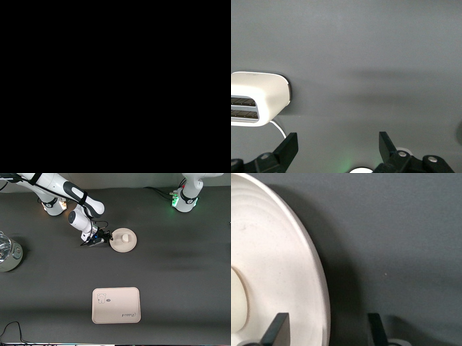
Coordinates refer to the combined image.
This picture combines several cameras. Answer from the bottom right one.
### depth from camera for the plate located at column 244, row 239
In mm, please. Just the number.
217

### please estimate depth for pixel column 358, row 257
In mm, please. Just the number.
173

### Let me know the depth of pixel column 248, row 176. In mm, please. Just the number.
170

